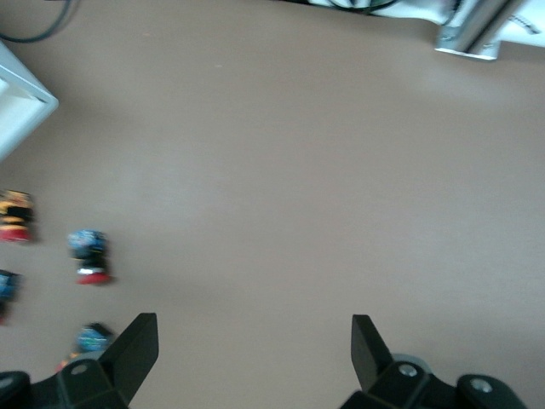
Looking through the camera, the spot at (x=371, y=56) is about 49.6 centimetres away.
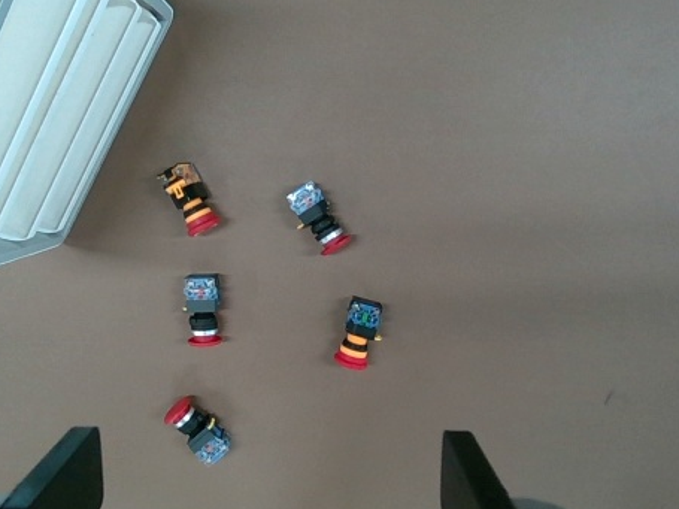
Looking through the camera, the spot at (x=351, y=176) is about 63.6 centimetres away.
